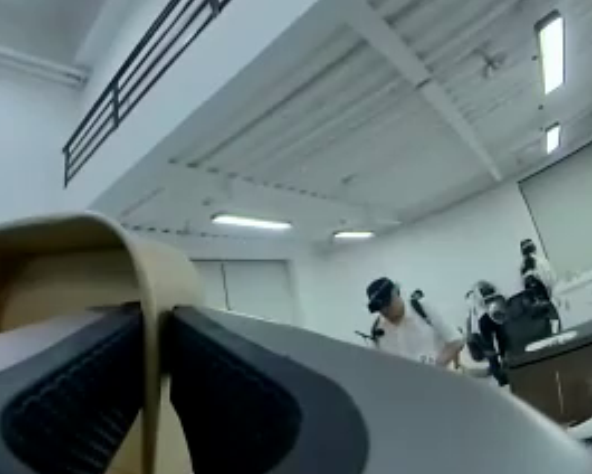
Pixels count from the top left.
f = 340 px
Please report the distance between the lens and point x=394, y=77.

8.0 ft

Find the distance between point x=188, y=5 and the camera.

6.7 ft

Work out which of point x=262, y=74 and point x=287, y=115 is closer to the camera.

point x=262, y=74

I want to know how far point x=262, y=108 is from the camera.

7.7 ft

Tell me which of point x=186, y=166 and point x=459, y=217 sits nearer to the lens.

point x=186, y=166

